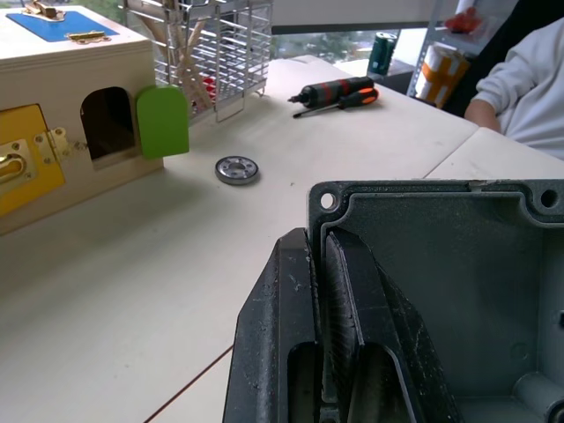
Input: Let me know the depth of the surface at (389, 92). No need to be exact.
Output: About 64 cm
Input: Let me know the depth of the surface at (269, 165). No need to be exact.
Output: About 41 cm
Input: Let me know the depth of the surface at (164, 123). No need to be exact.
Output: About 33 cm
